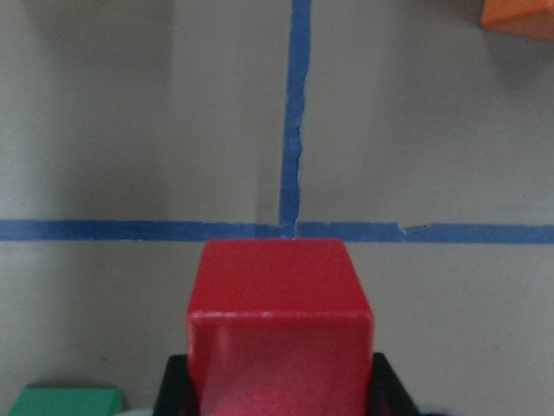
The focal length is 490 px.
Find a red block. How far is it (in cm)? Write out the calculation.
Pixel: (279, 314)
Endpoints: (188, 348), (371, 348)
Span in pixels = 371 − 188 = 183 px
Physical span ≈ 4.9 cm
Distance from the camera = focal length × physical span ÷ span in pixels = 490 × 4.9 ÷ 183 = 13.1 cm
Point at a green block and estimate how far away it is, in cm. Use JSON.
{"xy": [70, 414], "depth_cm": 22.4}
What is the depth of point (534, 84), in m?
0.230
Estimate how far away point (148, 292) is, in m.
0.239
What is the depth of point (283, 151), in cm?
23.0
